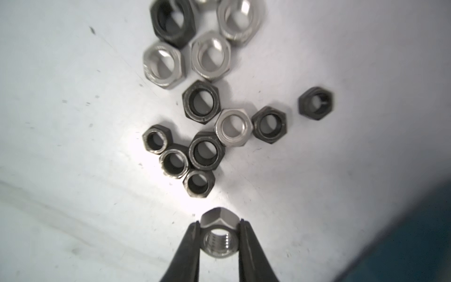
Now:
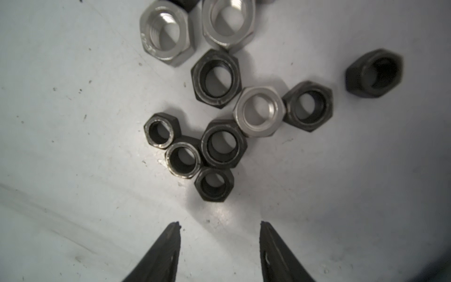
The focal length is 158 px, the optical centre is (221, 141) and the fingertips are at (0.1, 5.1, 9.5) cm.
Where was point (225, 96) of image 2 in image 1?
[208, 115]
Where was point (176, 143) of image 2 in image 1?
[169, 150]
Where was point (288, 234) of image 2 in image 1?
[259, 225]
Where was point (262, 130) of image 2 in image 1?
[235, 142]
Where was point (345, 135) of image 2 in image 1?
[298, 146]
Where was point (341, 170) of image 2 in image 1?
[297, 173]
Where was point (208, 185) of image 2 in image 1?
[194, 184]
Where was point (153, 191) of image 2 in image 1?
[148, 189]
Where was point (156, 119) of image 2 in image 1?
[152, 131]
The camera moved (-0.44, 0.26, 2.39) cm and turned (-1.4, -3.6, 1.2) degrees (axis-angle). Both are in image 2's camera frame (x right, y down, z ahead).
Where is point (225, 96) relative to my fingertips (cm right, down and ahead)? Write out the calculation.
Same point in image 1: (208, 115)
Lens distortion: small
Corrected for the turn = (208, 115) rotated by (1.4, 3.6, -1.2) degrees = (217, 111)
Parallax in y = 111 - 96 = 15 px
Pixels from centre = 111 - 141 = -30 px
Depth = (focal length * move down - pixels from centre * move ahead) / parallax = (158 * 0.26 - (-30) * 2.39) / 15 = (41.08 - (-71.7)) / 15 = 112.78 / 15 = 7.5 cm
Right of the camera = (x - centre x) * depth / focal length = (225 - 221) * 7.5 / 158 = 0.2 cm
Down from the camera = (y - centre y) * depth / focal length = (96 - 141) * 7.5 / 158 = -2.1 cm
Offset = (right, down, depth) - fingertips = (0.2, -2.1, 7.5) - (0.1, 5.1, 9.5) = (0.1, -7.2, -2.0) cm
Between the fingers? no
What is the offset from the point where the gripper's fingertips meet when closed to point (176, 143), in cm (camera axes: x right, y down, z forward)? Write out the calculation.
Same point in image 1: (169, 150)
Lens distortion: small
Corrected for the turn = (169, 150) rotated by (1.4, 3.6, -1.2) degrees = (180, 147)
Parallax in x = 180 - 176 = 4 px, too small to triangulate
Depth ≈ 8.7 cm
Right of the camera = (x - centre x) * depth / focal length = (176 - 221) * 8.7 / 158 = -2.5 cm
Down from the camera = (y - centre y) * depth / focal length = (143 - 141) * 8.7 / 158 = 0.1 cm
Offset = (right, down, depth) - fingertips = (-2.5, 0.1, 8.7) - (0.1, 5.1, 9.5) = (-2.6, -5.0, -0.8) cm
Between the fingers? no
